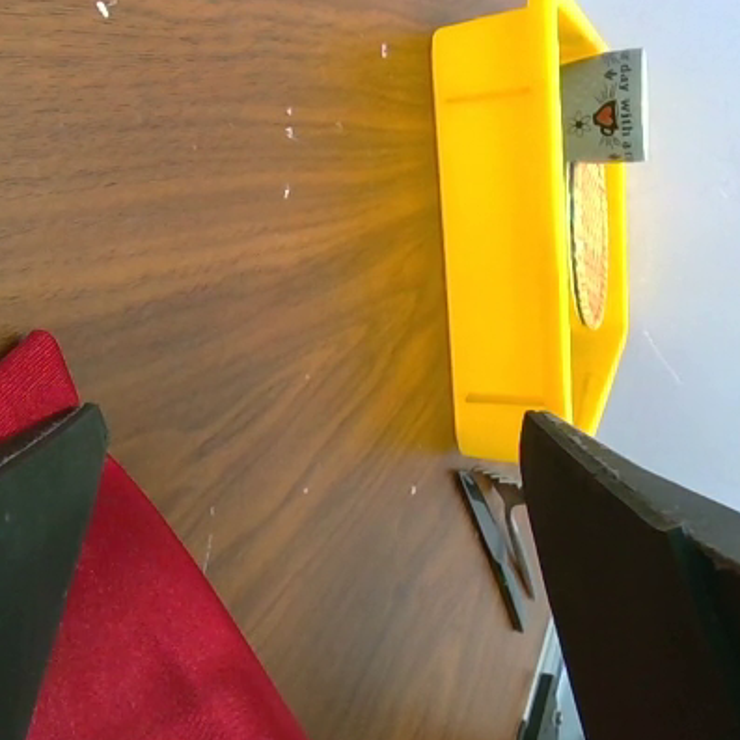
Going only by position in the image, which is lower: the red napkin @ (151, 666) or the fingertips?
In the image, the red napkin @ (151, 666) appears lower than the fingertips.
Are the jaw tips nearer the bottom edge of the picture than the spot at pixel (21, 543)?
No.
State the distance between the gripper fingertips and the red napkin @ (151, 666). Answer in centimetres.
It's 7.0 cm.
